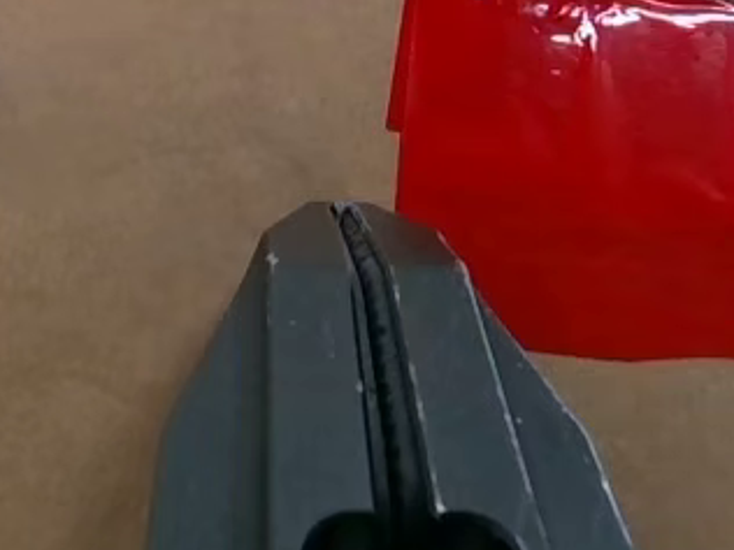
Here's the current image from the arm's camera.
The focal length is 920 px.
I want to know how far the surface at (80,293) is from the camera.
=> 9.7 centimeters
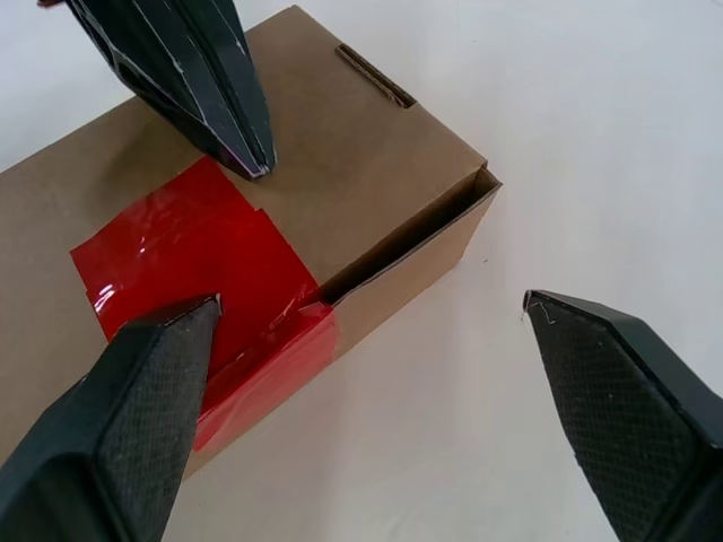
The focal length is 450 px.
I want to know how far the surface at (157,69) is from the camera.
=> 9.8 centimeters
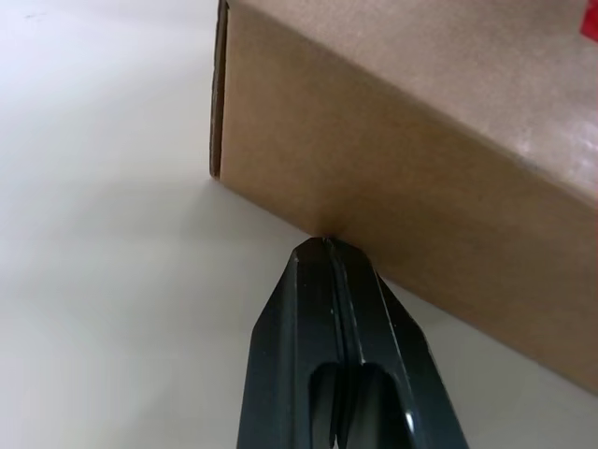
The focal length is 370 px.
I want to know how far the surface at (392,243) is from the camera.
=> 8.1 centimeters
